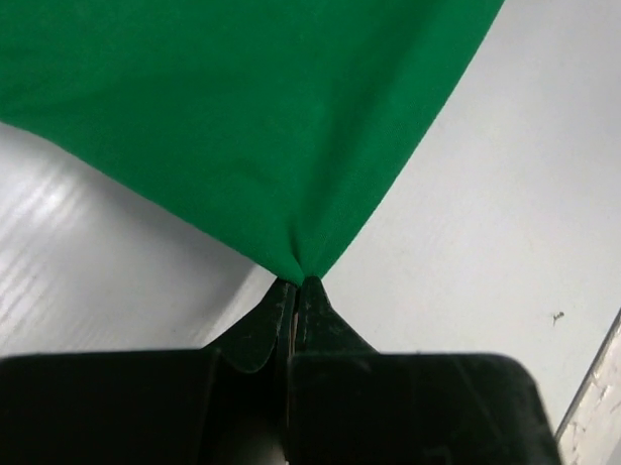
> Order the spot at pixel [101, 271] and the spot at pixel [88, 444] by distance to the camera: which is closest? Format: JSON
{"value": "spot at pixel [88, 444]"}
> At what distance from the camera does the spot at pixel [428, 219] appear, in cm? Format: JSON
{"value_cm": 21.5}
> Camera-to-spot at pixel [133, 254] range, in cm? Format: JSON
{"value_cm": 15.4}
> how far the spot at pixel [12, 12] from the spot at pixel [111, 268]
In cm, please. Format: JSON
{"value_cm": 8.6}
